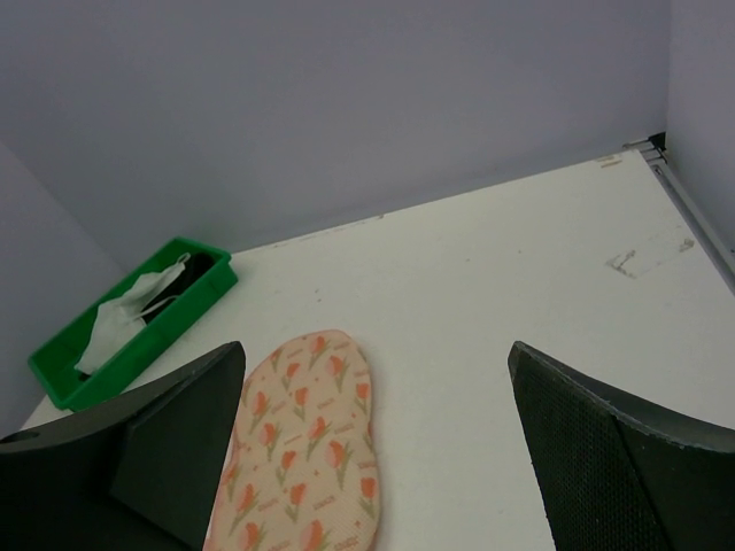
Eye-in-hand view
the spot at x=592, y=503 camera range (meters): 0.090
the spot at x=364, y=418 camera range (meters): 0.518
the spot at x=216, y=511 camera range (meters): 0.488
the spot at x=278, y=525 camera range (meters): 0.445
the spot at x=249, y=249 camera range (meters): 1.015
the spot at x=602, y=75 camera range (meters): 0.692
